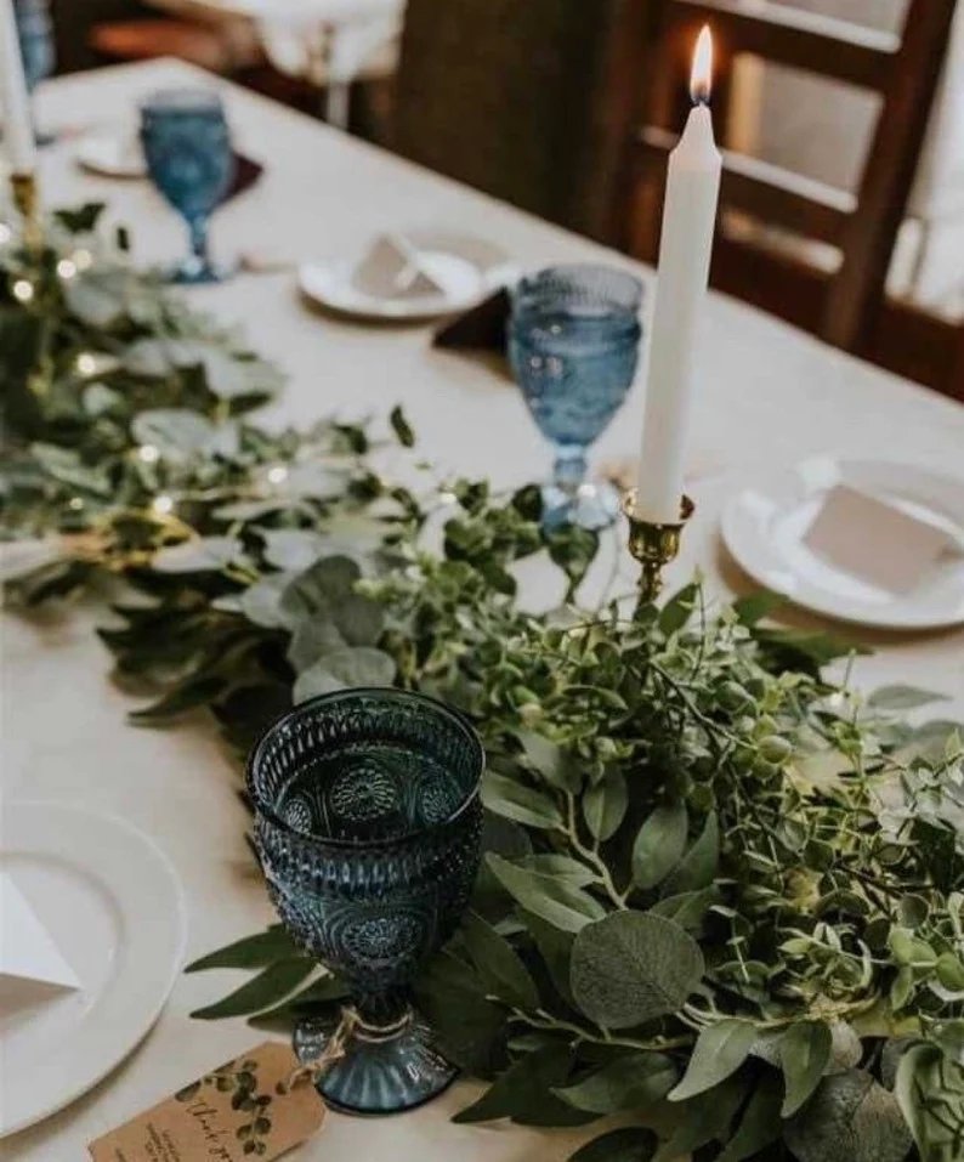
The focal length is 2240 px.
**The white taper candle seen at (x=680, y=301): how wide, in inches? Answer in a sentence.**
The true width of the white taper candle seen at (x=680, y=301) is 0.7 inches.

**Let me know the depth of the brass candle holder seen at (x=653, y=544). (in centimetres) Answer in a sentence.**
Measured from the camera, the brass candle holder seen at (x=653, y=544) is 105.0 centimetres away.

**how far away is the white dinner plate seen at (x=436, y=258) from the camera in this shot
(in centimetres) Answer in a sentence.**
In this image, the depth of the white dinner plate seen at (x=436, y=258) is roughly 183.2 centimetres.

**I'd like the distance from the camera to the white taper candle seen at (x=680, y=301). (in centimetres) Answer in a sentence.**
Seen from the camera, the white taper candle seen at (x=680, y=301) lies at a depth of 98.6 centimetres.

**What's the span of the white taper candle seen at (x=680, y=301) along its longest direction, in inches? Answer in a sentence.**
In the real world, the longest dimension of the white taper candle seen at (x=680, y=301) is about 8.6 inches.

